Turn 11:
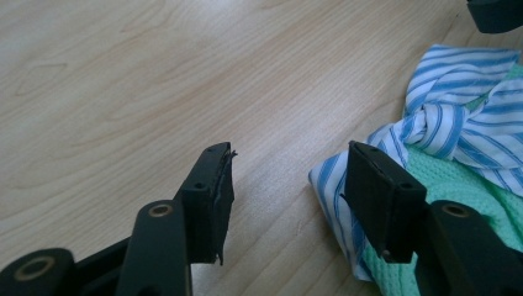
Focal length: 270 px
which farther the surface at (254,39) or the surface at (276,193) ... surface at (254,39)
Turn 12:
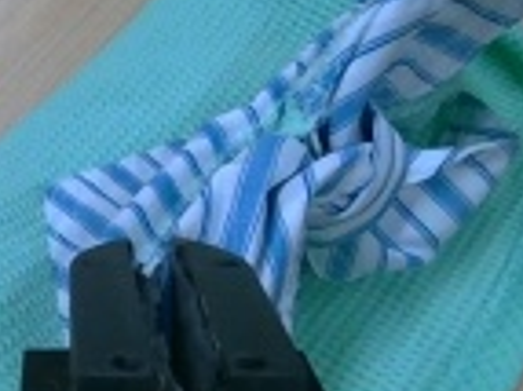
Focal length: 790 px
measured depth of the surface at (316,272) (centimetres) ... 18.1
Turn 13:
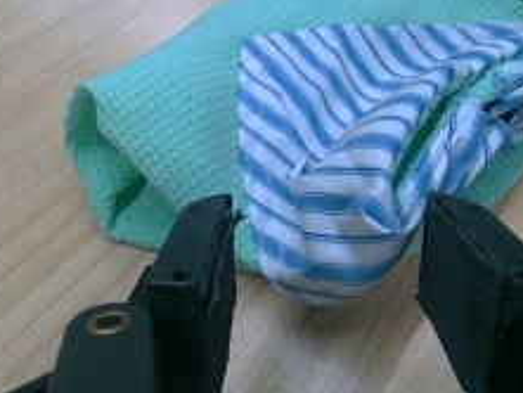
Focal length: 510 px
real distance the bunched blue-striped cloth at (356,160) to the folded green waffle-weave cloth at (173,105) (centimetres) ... 6.6
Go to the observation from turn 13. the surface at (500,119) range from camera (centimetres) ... 14.2
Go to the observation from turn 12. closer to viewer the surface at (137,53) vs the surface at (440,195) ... surface at (440,195)
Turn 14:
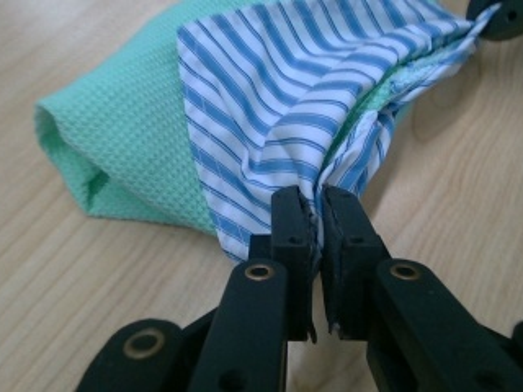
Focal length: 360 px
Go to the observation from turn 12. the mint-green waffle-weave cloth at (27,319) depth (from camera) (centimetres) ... 15.6
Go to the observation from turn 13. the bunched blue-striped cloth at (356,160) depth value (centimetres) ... 10.5
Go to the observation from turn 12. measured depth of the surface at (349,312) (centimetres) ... 18.1
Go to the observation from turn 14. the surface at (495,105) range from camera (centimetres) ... 13.9
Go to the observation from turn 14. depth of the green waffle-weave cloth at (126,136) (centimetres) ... 12.1
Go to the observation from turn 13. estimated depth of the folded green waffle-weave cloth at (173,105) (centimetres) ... 15.0
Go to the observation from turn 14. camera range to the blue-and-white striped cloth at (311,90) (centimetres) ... 13.3
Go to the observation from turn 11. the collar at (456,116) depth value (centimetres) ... 12.6
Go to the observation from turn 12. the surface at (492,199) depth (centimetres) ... 19.9
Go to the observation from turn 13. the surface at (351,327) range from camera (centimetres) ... 13.9
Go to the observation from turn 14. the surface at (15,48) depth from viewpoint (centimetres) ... 20.4
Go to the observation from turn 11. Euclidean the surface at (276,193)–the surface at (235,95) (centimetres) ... 5.9
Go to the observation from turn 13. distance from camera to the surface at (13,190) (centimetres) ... 17.8
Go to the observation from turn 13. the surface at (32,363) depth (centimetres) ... 14.2
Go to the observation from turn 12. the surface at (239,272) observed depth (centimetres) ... 9.7
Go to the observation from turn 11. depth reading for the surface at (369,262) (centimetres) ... 10.5
